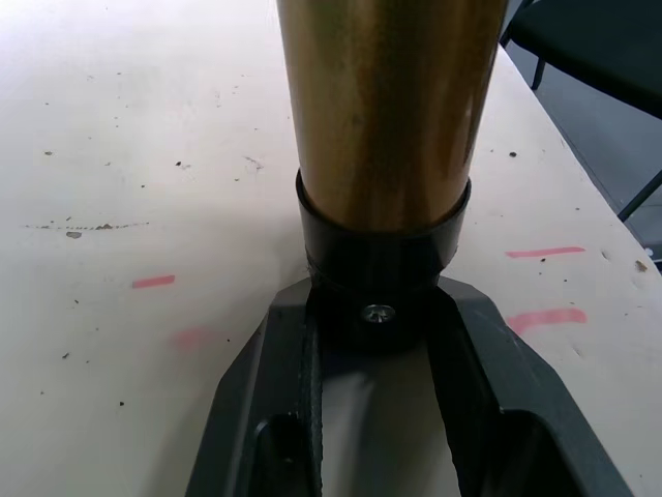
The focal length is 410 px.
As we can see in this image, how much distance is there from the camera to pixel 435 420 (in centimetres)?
8.3

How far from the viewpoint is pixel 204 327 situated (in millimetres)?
94

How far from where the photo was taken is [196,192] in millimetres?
119

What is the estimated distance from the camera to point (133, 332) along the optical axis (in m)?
0.09

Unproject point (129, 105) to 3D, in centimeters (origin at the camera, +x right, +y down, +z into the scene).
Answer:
(-7.0, -4.9, 14.2)

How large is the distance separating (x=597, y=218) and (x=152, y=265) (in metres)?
0.13

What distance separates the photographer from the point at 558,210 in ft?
0.39

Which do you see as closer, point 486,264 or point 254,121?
point 486,264

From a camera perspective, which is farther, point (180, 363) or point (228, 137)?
point (228, 137)

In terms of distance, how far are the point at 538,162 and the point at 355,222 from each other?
0.10m

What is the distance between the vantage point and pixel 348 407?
84mm

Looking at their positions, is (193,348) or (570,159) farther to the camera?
(570,159)

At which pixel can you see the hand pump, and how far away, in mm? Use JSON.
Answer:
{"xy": [382, 124], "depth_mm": 53}

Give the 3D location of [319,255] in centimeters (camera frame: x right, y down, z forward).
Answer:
(-0.2, 0.2, 7.3)

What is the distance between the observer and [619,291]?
0.337 feet

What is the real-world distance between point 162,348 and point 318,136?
62 millimetres

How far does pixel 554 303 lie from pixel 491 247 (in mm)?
21

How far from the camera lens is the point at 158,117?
139 millimetres
